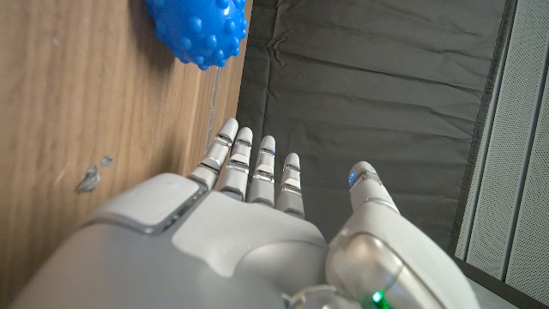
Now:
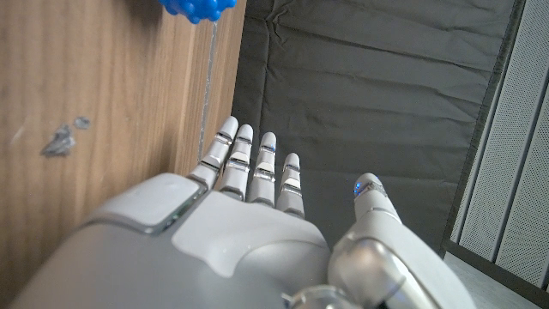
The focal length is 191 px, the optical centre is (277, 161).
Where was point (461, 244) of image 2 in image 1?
[468, 261]
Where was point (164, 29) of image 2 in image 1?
[175, 71]
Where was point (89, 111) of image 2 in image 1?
[113, 150]
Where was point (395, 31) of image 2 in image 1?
[389, 55]
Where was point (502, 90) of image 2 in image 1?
[497, 106]
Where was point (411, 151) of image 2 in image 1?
[409, 168]
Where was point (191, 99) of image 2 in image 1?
[197, 126]
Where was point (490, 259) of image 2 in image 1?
[499, 277]
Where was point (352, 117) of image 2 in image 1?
[350, 135]
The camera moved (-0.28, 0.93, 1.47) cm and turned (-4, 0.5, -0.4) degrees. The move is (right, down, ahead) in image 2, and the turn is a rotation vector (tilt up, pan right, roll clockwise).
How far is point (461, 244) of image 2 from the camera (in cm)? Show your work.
In image 1: (468, 261)
Lens distortion: small, but non-square pixels can throw off triangulation
Depth ≈ 122.0 cm
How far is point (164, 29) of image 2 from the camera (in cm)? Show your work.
In image 1: (175, 71)
Lens distortion: small, but non-square pixels can throw off triangulation
Depth ≈ 15.3 cm
